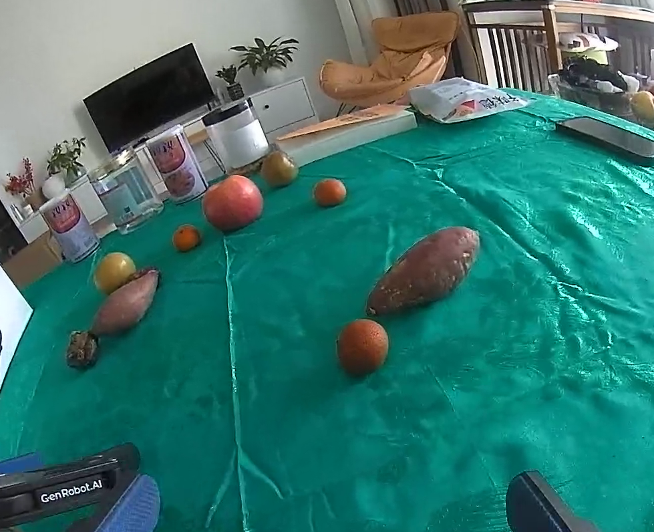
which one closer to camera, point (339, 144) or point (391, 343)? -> point (391, 343)
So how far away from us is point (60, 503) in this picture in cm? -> 14.6 cm
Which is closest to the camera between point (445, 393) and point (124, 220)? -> point (445, 393)
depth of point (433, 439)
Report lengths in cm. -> 19.0 cm
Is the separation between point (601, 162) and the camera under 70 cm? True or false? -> true
